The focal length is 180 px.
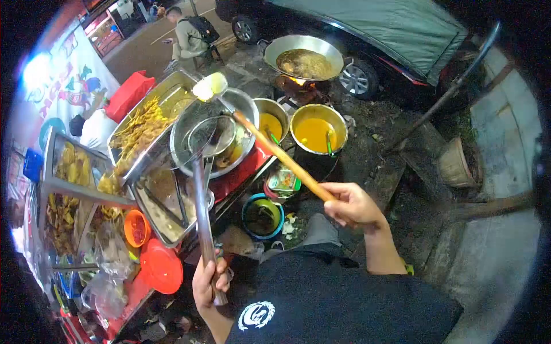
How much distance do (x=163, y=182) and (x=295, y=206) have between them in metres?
1.119

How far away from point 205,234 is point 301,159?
1144mm

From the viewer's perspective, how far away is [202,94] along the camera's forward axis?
480 mm

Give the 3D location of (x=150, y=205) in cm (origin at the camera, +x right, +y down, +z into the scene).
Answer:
(-49.3, 10.6, 54.2)

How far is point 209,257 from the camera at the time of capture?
314 mm

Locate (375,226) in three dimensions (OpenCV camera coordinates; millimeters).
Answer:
(196, 99, 308)

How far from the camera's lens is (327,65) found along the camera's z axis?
1.036 meters

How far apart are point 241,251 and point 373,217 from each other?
2.784 ft

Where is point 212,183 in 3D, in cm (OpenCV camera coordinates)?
(-23.7, 2.1, 60.7)

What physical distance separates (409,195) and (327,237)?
4.362 feet

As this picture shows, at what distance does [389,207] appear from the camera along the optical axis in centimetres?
140.3

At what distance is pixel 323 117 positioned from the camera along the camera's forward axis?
1057 millimetres

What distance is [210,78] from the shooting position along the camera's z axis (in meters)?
0.495

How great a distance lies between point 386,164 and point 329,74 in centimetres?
108.5

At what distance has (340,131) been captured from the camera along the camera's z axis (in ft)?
3.423

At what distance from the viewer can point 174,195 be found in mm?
583

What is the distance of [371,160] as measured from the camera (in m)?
1.641

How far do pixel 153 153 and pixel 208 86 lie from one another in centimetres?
39.2
